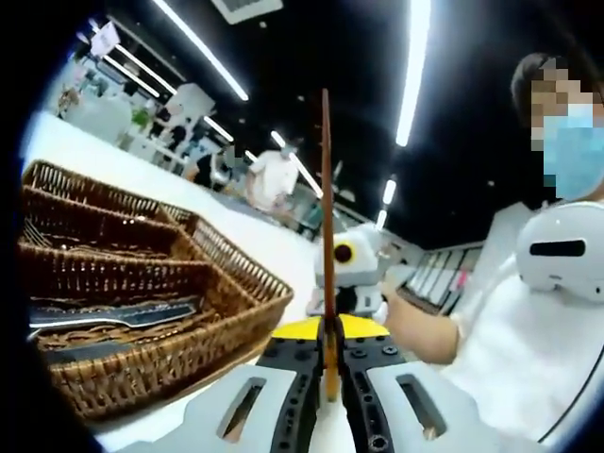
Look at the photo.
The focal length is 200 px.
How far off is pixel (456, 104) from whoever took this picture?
148.6 cm
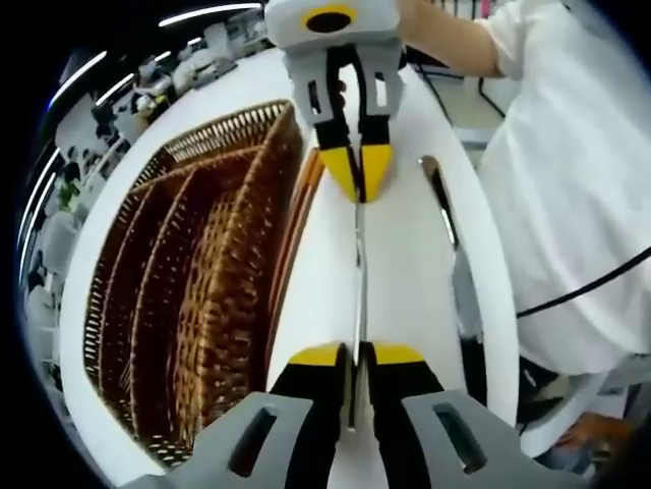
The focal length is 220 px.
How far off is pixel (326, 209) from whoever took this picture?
17.0 cm
